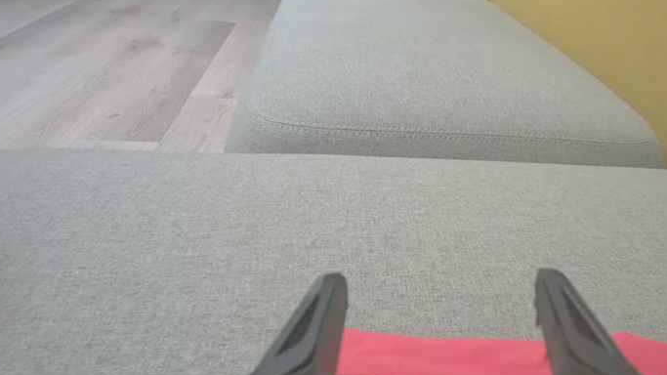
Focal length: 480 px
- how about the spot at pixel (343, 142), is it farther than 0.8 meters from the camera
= No
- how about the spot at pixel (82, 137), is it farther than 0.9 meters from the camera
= Yes
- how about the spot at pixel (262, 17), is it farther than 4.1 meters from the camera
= No
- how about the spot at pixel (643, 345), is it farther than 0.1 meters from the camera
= Yes
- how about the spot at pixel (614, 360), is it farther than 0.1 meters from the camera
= No
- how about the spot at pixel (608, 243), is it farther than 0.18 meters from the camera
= Yes
